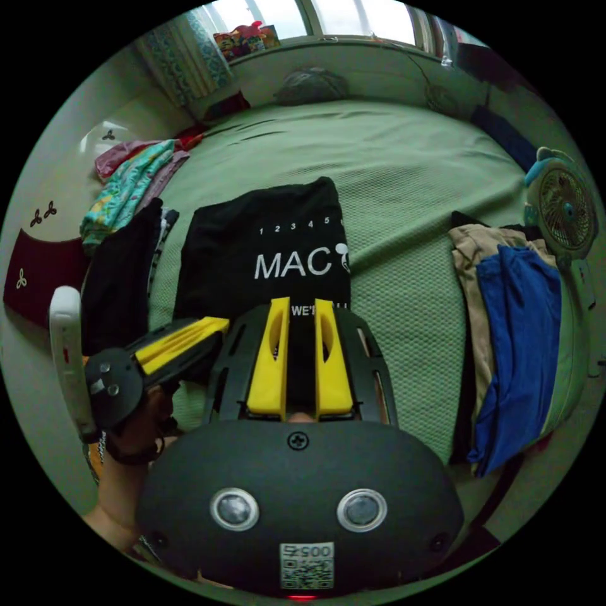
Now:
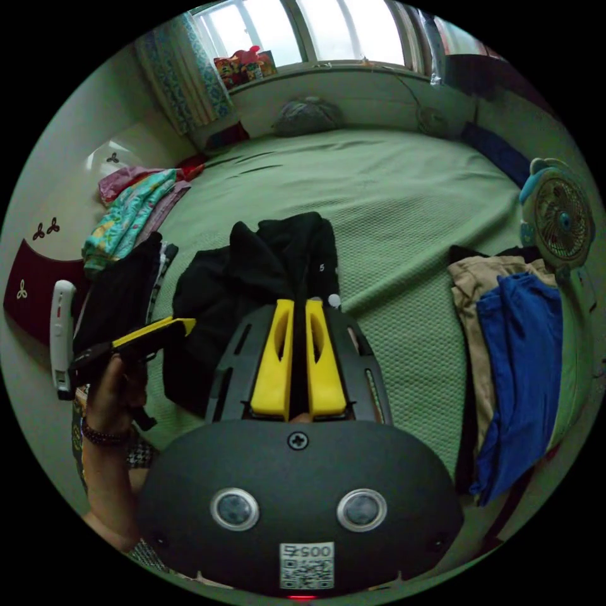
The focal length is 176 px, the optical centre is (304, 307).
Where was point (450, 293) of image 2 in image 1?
[451, 255]
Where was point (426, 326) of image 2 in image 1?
[426, 285]
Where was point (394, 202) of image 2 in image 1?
[398, 169]
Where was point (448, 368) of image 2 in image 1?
[447, 327]
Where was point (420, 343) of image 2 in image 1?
[420, 300]
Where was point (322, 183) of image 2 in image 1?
[326, 148]
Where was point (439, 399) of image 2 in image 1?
[438, 358]
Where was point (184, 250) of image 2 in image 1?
[185, 215]
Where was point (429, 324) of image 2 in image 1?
[429, 283]
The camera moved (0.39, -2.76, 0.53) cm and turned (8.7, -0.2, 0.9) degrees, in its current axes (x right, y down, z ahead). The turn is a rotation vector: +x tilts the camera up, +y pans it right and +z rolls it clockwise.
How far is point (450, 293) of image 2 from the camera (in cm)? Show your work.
Same point in image 1: (451, 255)
Lens distortion: too large to triangulate
Depth: about 21.2 cm
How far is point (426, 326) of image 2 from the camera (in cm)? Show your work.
Same point in image 1: (426, 285)
Lens distortion: too large to triangulate
Depth: about 20.6 cm
